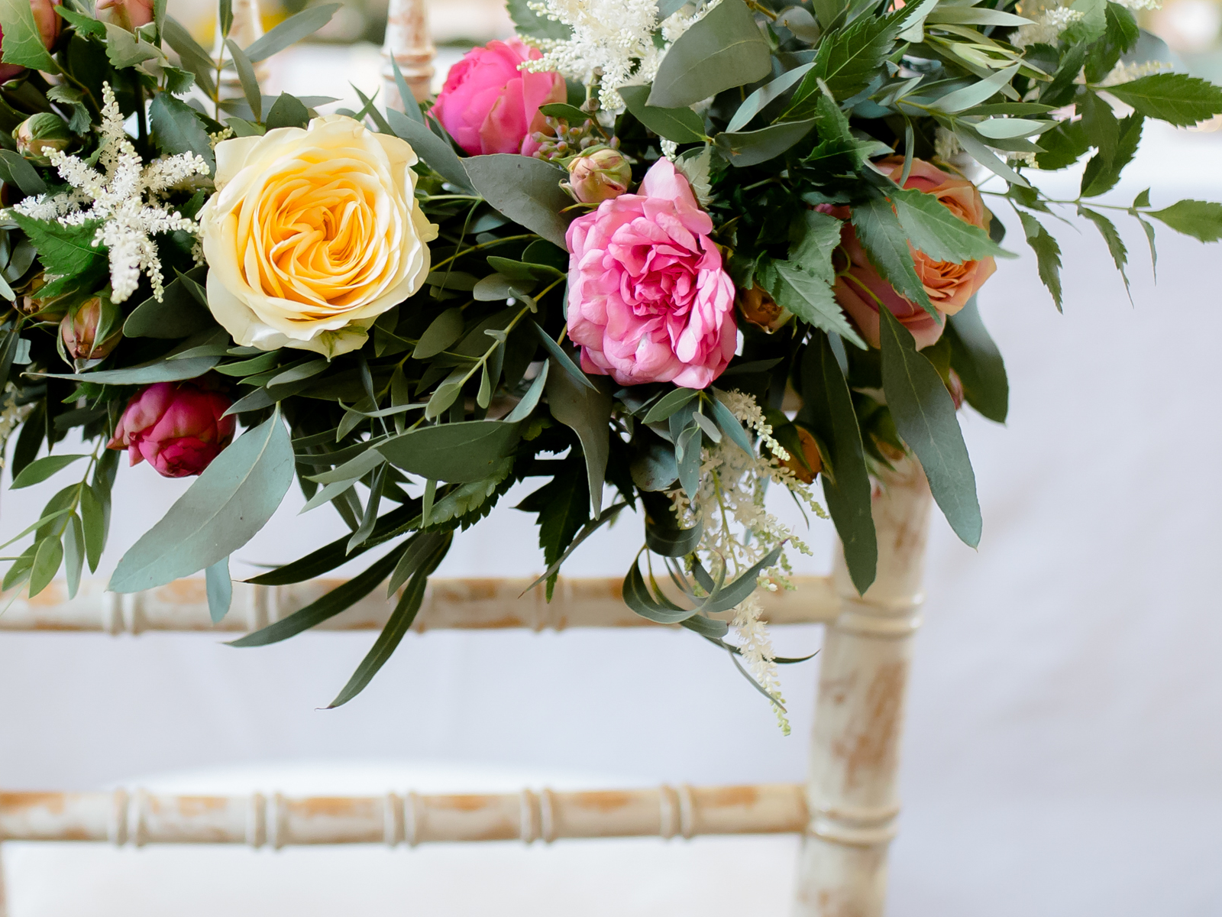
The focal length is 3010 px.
As the crow flies, the floral garland at x=393, y=250 to the pink garden rose at x=651, y=286 is 94 mm.
In the comparison between the pink garden rose at x=651, y=286 and the point at x=505, y=720, the closer to the camera is the pink garden rose at x=651, y=286.
Compared with the floral garland at x=393, y=250, the point at x=976, y=779 is farther from the lens by 667 mm.
